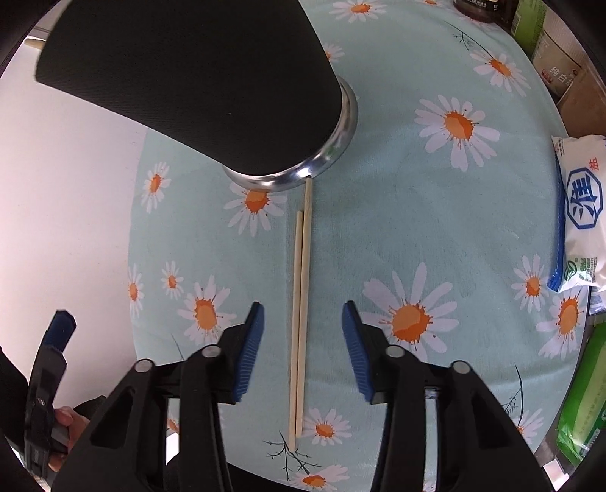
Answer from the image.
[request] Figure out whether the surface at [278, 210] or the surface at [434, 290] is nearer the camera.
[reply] It looks like the surface at [434, 290] is nearer.
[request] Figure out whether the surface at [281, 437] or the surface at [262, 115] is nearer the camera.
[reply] It looks like the surface at [262, 115] is nearer.
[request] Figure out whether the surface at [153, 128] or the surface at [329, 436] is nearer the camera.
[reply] It looks like the surface at [153, 128] is nearer.
